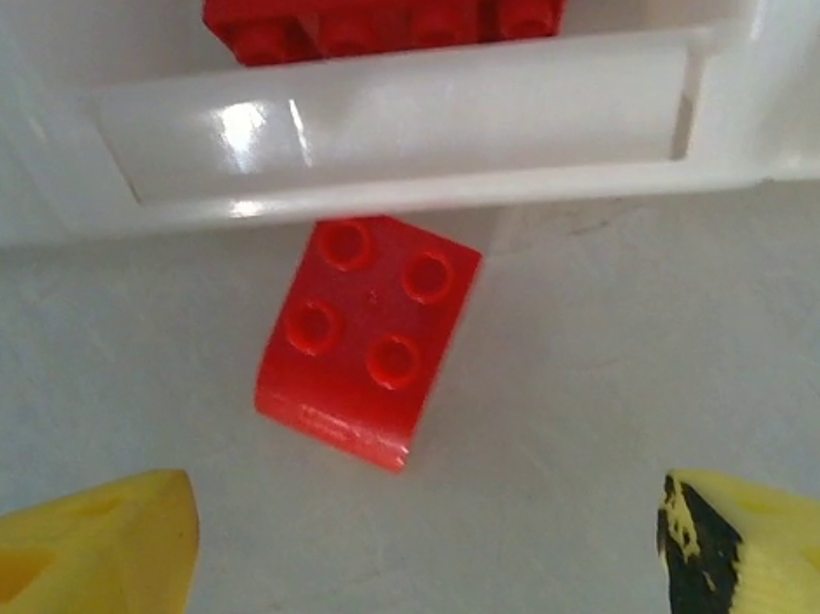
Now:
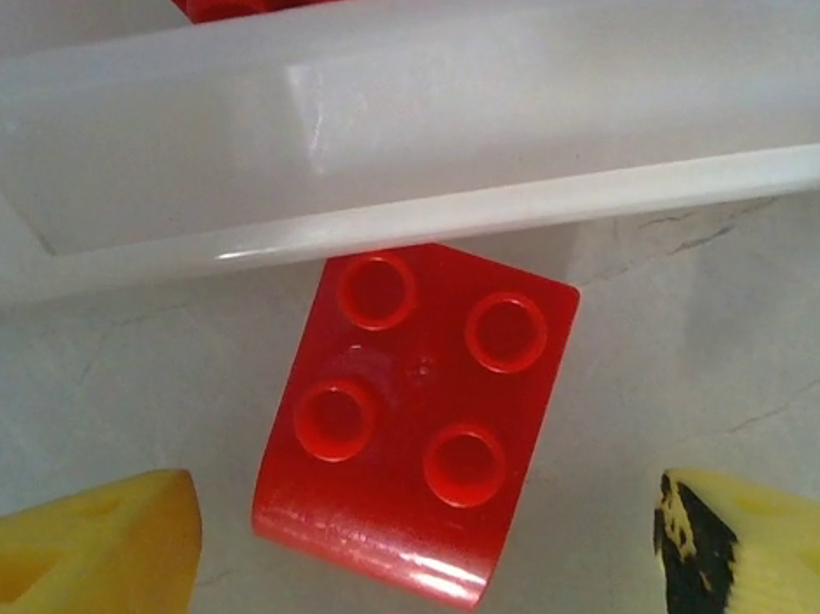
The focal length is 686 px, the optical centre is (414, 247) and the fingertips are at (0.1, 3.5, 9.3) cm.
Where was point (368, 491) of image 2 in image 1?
[331, 377]
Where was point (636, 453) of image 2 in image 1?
[528, 376]
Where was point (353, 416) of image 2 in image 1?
[325, 326]
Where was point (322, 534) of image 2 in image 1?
[300, 409]
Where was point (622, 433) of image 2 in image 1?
[518, 362]
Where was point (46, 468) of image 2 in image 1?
[113, 360]
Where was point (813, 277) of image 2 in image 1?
[666, 262]
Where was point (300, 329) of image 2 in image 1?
[294, 267]
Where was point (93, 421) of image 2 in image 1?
[148, 329]
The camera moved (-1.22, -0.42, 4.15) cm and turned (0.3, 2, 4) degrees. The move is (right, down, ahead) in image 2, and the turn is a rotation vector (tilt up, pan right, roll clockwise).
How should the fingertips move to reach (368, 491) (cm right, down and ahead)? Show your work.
In image 1: (331, 377)
Lens distortion: small
Without the rotation = (331, 377) rotated by (-0.3, -2, -4) degrees = (316, 388)
Disparity in y = 388 - 491 = -103 px
Pixels from centre = 388 - 247 = 141 px
Depth = (focal length * move down - pixels from centre * move ahead) / disparity = (686 * (-0.42) - 141 * 4.15) / (-103) = (-288.12 - 585.15) / (-103) = -873.27 / (-103) = 8.5 cm
Right of the camera = (x - centre x) * depth / focal length = (368 - 414) * 8.5 / 686 = -0.6 cm
Down from the camera = (y - centre y) * depth / focal length = (491 - 247) * 8.5 / 686 = 3.0 cm
Offset = (right, down, depth) - fingertips = (-0.6, 3.0, 8.5) - (0.1, 3.5, 9.3) = (-0.7, -0.5, -0.8) cm
Would closing now pinch that exact spot? yes
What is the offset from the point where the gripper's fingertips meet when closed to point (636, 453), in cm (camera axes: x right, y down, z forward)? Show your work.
In image 1: (528, 376)
Lens distortion: small
Without the rotation = (528, 376) rotated by (-0.3, -2, -4) degrees = (512, 372)
Disparity in x = 512 - 636 = -124 px
Pixels from centre = 512 - 414 = 98 px
Depth = (focal length * move right - pixels from centre * move ahead) / disparity = (686 * (-1.22) - 98 * 4.15) / (-124) = (-836.92 - 406.7) / (-124) = -1243.62 / (-124) = 10.0 cm
Right of the camera = (x - centre x) * depth / focal length = (636 - 414) * 10.0 / 686 = 3.2 cm
Down from the camera = (y - centre y) * depth / focal length = (453 - 247) * 10.0 / 686 = 3.0 cm
Offset = (right, down, depth) - fingertips = (3.2, 3.0, 10.0) - (0.1, 3.5, 9.3) = (3.1, -0.5, 0.7) cm
Would closing now pinch that exact spot? maybe
